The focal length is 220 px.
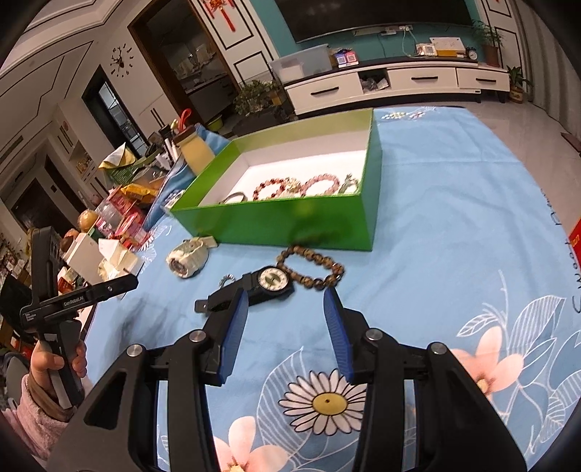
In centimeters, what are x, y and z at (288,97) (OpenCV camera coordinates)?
(1.3, -121.8, 169.2)

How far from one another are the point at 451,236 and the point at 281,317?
7.51 inches

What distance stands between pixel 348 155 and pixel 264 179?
6.13 inches

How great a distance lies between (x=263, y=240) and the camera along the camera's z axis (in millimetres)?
271

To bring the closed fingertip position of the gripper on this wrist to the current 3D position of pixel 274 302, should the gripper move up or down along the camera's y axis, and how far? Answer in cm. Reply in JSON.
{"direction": "down", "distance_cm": 3.0}

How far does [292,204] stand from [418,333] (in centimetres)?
15.7

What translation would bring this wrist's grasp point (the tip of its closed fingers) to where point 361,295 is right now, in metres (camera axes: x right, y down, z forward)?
(0.065, 0.017, 0.059)

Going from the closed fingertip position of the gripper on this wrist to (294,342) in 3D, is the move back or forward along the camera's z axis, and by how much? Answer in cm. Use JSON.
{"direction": "forward", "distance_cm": 5.4}

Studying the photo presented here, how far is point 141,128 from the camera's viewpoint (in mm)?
2435

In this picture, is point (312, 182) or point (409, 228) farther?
point (312, 182)

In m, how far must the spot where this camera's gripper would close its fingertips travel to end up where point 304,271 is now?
0.105

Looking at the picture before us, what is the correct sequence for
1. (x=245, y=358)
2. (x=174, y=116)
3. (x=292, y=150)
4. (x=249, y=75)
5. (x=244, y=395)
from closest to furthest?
(x=244, y=395)
(x=245, y=358)
(x=292, y=150)
(x=249, y=75)
(x=174, y=116)

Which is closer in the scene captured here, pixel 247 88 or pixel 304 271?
pixel 304 271

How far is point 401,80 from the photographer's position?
49.26 inches

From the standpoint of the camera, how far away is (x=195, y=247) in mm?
331

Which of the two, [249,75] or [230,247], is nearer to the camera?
[230,247]

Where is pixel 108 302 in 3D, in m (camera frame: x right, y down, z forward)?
(-0.391, 0.144, 0.356)

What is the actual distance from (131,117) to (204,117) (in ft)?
3.780

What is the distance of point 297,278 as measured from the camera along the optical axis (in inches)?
8.74

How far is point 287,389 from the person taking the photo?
0.505 ft

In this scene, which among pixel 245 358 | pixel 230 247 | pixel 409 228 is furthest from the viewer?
pixel 230 247

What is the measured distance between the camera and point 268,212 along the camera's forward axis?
8.76 inches

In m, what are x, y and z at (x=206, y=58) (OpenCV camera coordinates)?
(-1.443, -3.199, 2.879)

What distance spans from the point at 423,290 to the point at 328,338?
0.305 feet

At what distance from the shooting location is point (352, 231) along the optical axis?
201mm

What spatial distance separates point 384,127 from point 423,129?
0.080 meters

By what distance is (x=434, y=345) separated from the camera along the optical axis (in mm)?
63
